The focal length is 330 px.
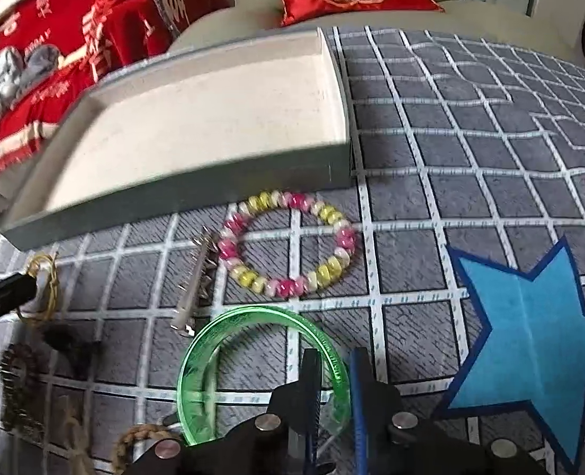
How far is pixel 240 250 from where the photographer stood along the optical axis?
0.586 feet

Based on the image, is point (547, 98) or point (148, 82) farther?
point (148, 82)

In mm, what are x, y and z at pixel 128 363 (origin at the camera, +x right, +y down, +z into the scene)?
(-90, 64, 149)

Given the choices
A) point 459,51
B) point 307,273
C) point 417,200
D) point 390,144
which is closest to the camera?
point 307,273

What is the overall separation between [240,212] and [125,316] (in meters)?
0.092

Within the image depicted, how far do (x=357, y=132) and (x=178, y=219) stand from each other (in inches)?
5.33

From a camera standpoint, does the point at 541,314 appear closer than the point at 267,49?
Yes

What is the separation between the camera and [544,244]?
5.89 inches

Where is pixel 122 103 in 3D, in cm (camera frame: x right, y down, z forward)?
(-20.8, -16.6, 33.1)

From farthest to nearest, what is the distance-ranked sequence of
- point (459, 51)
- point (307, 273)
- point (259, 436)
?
1. point (459, 51)
2. point (307, 273)
3. point (259, 436)

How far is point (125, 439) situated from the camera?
123mm

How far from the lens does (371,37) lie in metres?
0.333

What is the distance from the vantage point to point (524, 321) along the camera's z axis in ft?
0.418

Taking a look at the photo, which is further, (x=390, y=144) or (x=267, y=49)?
(x=267, y=49)

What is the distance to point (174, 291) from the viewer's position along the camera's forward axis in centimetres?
17.0

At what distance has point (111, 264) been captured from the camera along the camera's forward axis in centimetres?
19.0

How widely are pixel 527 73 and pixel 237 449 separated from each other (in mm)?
427

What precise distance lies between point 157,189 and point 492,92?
0.954 ft

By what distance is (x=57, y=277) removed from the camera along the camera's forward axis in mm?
181

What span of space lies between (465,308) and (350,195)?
91 millimetres

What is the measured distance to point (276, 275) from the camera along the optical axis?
165mm

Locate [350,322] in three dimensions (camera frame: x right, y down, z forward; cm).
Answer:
(2.6, 3.9, 14.4)

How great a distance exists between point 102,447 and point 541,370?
0.228 meters
